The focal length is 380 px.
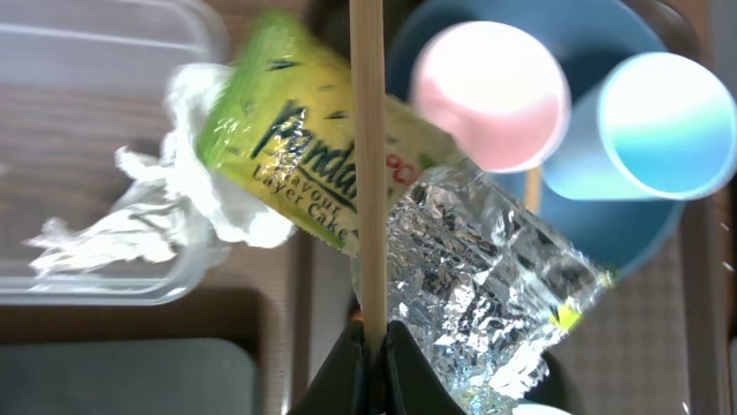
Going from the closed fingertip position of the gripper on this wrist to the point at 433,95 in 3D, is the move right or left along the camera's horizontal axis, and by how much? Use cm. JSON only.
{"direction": "right", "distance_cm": 3.2}

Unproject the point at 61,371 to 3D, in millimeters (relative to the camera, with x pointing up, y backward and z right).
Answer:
(-100, -228, -191)

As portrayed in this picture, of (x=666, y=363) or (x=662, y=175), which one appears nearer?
(x=662, y=175)

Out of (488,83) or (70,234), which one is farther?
(70,234)

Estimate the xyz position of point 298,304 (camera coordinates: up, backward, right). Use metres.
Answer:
(-0.063, -0.246, -0.048)

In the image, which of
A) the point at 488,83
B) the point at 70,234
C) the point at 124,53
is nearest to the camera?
the point at 488,83

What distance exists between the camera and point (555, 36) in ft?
0.842

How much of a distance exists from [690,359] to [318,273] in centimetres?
27.4

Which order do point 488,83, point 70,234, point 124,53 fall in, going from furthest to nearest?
point 124,53 > point 70,234 > point 488,83

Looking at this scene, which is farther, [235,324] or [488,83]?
[235,324]

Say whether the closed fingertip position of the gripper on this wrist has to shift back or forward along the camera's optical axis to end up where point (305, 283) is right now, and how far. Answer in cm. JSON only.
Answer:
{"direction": "forward", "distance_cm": 15.2}

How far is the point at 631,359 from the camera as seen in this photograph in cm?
26.4

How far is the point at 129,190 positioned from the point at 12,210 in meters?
0.080

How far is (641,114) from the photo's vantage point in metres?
0.213

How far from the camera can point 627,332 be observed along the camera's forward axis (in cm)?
26.6

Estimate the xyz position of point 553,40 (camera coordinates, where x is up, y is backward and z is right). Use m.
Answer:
(0.117, -0.259, 0.127)

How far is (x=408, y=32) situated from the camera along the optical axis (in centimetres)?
22.4

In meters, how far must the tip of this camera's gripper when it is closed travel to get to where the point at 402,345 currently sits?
0.020

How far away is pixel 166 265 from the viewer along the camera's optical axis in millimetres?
239

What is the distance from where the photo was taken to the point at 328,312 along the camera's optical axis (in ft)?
0.808

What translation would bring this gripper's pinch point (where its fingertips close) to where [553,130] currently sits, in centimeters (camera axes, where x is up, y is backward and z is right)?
(7.2, -8.8, 9.0)

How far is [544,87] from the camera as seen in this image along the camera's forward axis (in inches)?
7.43

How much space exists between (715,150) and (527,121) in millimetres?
100

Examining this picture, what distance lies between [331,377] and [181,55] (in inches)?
10.28

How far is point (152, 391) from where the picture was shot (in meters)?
0.231

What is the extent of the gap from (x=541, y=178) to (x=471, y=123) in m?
0.099
